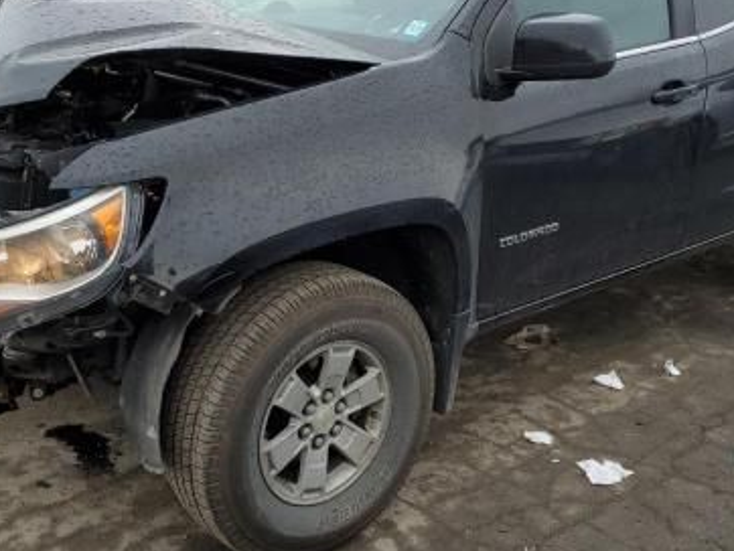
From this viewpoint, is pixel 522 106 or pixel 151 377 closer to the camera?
pixel 151 377

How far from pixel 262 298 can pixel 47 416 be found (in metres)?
1.46

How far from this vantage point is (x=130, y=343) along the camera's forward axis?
2633 mm

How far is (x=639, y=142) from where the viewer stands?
11.6 ft

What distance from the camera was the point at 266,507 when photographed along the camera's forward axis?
276cm

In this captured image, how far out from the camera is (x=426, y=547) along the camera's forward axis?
3.04 metres

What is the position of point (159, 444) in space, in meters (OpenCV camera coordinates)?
(-0.53, 0.43, 2.60)

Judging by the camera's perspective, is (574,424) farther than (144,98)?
Yes

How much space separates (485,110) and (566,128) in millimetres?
379

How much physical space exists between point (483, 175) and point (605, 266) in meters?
0.85

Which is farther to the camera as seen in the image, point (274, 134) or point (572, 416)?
point (572, 416)

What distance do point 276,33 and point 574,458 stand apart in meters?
1.79

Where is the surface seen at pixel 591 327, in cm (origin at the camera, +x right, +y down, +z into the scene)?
(104, 24, 471)

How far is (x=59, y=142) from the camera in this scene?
2576 millimetres

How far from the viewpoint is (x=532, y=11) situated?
127 inches

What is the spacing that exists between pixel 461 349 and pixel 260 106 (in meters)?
1.08

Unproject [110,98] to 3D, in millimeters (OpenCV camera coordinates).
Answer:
(-697, -482, 2705)

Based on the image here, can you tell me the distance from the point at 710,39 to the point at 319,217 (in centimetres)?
203

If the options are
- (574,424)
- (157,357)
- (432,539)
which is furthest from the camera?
(574,424)

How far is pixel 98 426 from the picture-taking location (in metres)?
3.62

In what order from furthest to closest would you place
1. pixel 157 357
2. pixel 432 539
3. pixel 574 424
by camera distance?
pixel 574 424
pixel 432 539
pixel 157 357

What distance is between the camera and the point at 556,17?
9.43ft

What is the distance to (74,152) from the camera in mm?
2405
